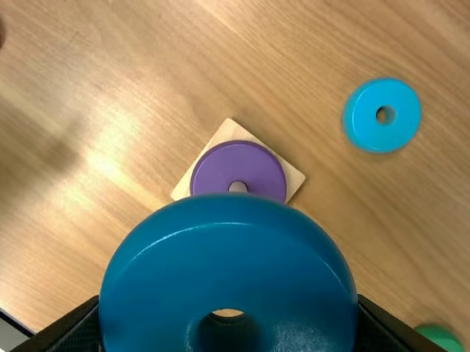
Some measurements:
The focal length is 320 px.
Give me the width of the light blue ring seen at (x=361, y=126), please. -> Approximately 6.3 centimeters
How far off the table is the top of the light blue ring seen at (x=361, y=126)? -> Approximately 1.9 centimeters
